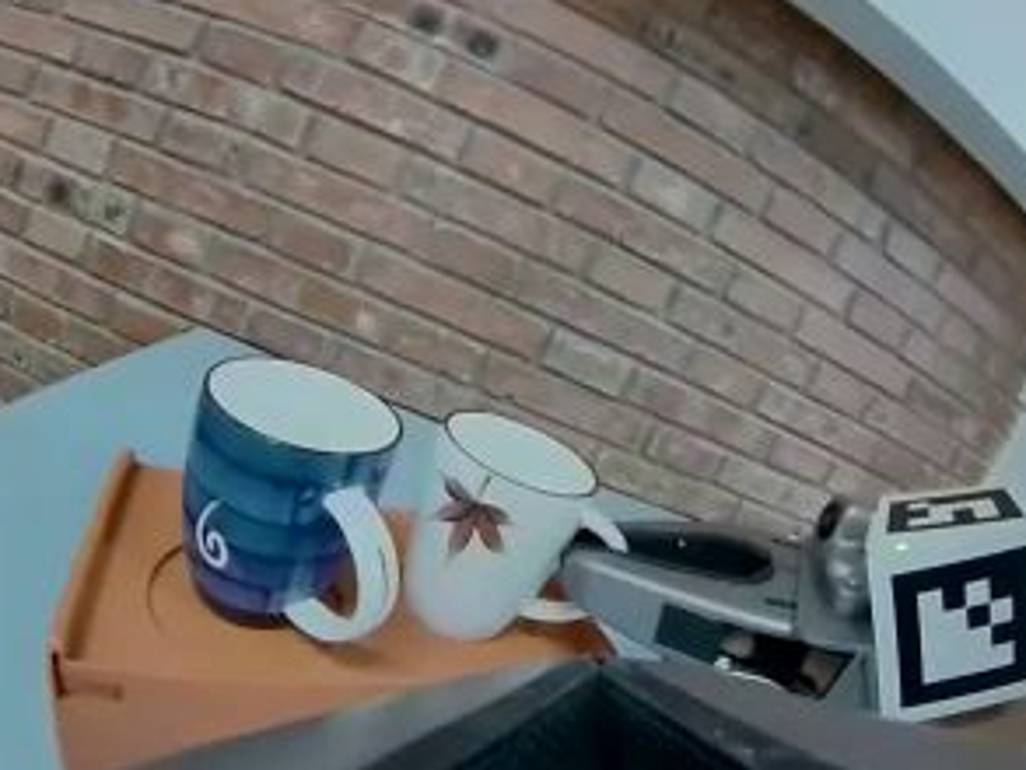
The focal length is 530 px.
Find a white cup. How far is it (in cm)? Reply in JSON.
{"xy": [509, 498], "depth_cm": 20.4}
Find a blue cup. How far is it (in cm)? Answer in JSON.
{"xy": [288, 453], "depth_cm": 15.1}
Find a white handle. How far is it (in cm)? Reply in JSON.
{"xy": [351, 509], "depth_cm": 16.2}
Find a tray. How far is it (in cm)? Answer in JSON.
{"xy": [148, 677], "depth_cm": 13.6}
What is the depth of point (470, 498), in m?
0.21
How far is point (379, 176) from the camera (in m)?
0.55
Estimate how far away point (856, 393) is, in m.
0.73
